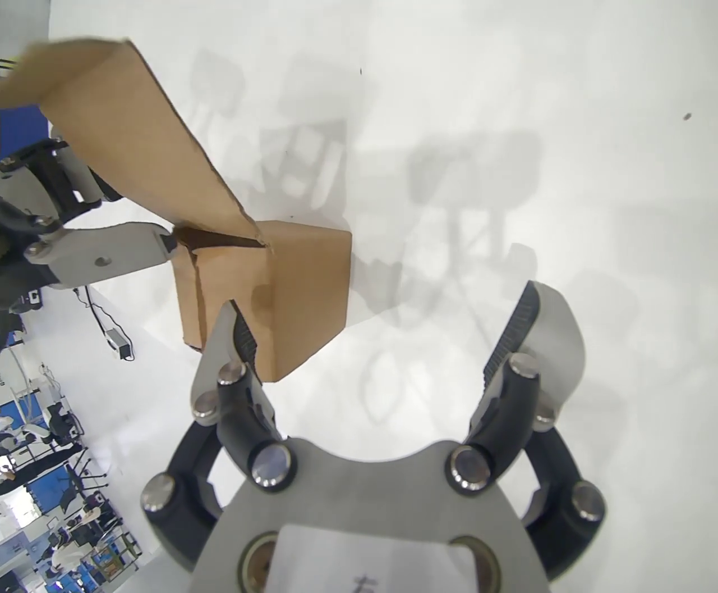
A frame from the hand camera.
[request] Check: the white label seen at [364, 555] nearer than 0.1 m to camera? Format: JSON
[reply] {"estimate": true}
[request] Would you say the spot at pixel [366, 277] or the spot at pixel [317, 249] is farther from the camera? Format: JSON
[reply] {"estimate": "spot at pixel [366, 277]"}
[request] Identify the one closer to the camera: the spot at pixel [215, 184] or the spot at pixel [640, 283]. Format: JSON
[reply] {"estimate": "spot at pixel [215, 184]"}
